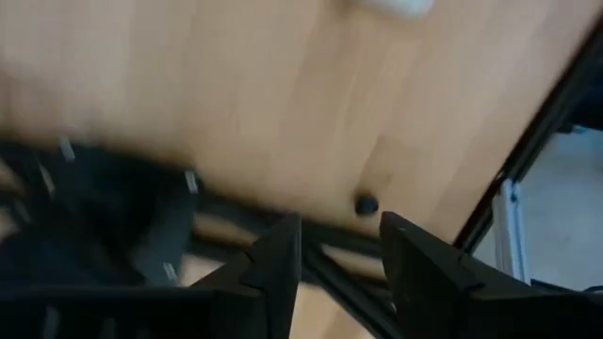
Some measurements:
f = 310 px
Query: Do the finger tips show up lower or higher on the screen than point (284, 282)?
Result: higher
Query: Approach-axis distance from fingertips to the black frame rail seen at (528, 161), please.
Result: 0.215 metres
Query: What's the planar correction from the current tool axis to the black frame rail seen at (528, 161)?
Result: 0.231 metres right, then 0.045 metres down
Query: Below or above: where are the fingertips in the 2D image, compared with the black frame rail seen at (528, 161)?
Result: below
